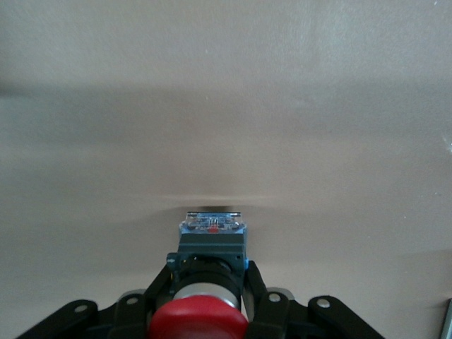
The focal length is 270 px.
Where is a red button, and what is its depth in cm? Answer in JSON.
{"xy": [198, 317], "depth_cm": 9.5}
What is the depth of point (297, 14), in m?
0.14
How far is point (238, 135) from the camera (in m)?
0.16
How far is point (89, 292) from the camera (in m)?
0.19
